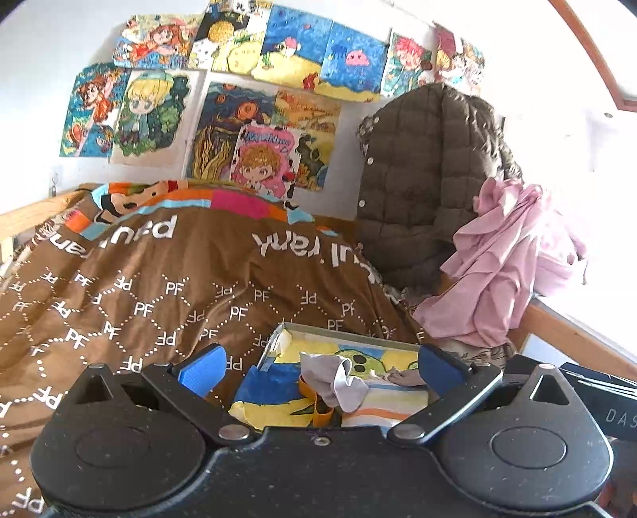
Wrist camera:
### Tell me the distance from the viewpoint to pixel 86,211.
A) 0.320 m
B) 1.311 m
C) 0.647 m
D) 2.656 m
C

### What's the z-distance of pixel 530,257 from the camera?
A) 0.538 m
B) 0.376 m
A

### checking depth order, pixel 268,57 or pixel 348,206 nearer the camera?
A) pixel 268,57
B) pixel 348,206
A

